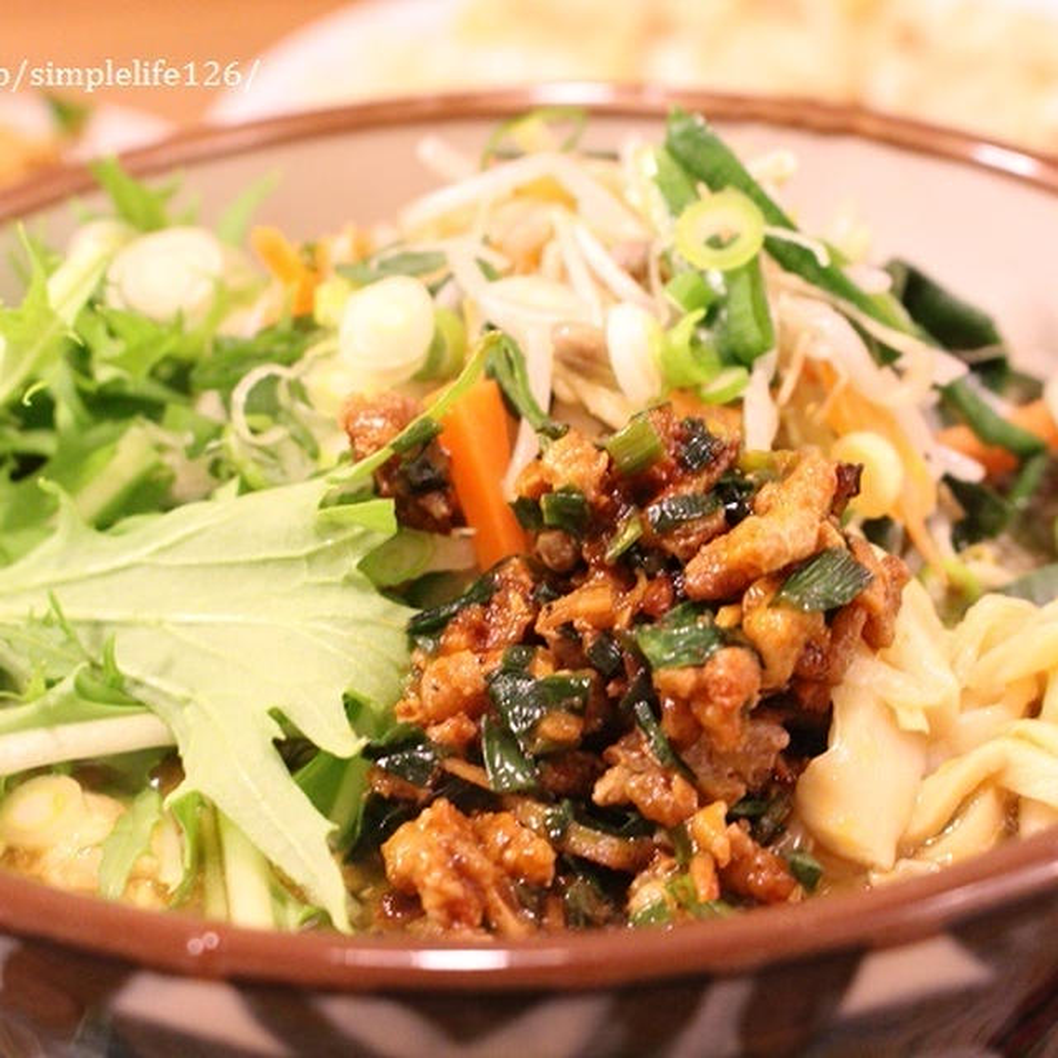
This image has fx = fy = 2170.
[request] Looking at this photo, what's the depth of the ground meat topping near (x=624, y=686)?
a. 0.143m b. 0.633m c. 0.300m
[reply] c.
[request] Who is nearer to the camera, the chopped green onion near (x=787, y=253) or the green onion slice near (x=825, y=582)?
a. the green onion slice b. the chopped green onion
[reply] a.
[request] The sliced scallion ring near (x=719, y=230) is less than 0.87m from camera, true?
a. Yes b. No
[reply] a.
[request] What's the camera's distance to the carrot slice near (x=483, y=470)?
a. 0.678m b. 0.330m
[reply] b.
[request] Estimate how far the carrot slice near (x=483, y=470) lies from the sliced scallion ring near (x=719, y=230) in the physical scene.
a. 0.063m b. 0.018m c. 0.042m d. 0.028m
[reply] a.
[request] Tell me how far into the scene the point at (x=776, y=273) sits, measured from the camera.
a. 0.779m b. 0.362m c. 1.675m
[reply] b.
